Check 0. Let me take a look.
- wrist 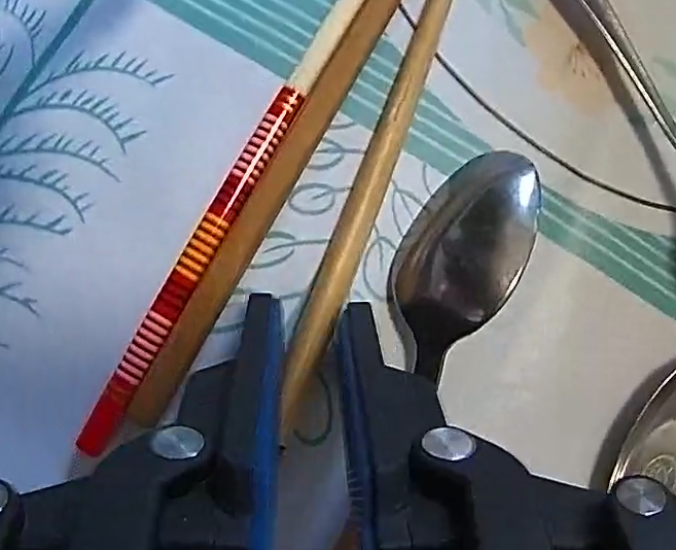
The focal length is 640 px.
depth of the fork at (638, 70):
0.150 meters
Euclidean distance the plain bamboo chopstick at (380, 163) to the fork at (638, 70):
0.077 meters
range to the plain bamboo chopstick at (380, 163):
0.143 meters
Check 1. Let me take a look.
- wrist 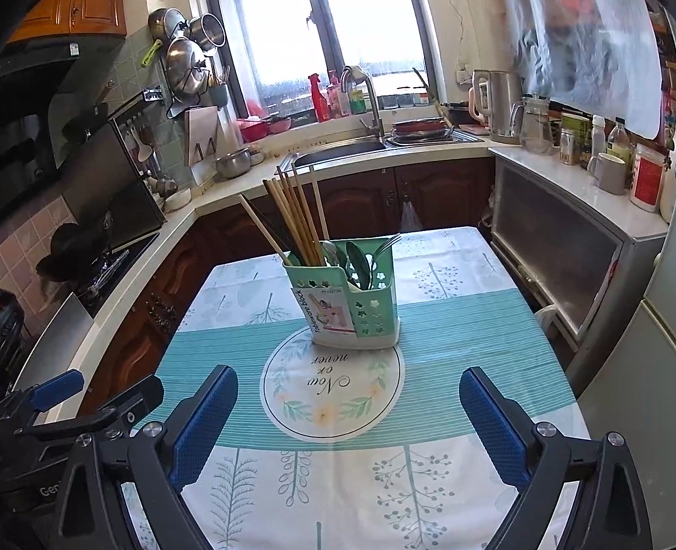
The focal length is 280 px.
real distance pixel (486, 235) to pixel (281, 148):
1.103 meters
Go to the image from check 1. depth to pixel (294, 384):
0.382 meters
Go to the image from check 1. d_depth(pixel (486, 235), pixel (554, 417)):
0.799 meters
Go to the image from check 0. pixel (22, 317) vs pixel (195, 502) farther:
Pixel (22, 317)
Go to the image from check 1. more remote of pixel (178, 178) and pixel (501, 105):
Pixel (178, 178)
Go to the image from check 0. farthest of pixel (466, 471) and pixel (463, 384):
Pixel (463, 384)
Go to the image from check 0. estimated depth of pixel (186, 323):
0.131 meters
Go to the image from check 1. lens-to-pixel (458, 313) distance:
0.424 meters
